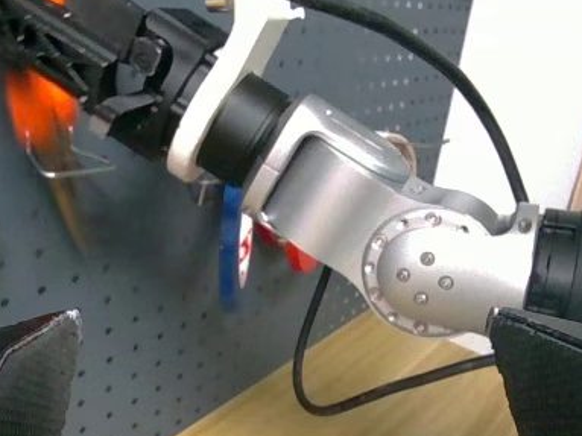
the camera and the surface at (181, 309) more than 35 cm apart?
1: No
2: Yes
2: Yes
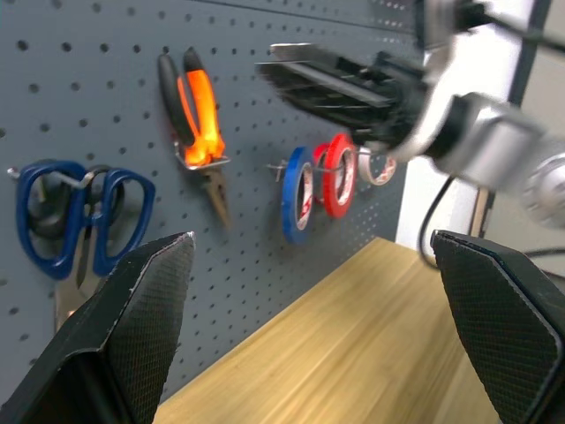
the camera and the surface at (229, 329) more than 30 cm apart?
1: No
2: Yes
2: Yes
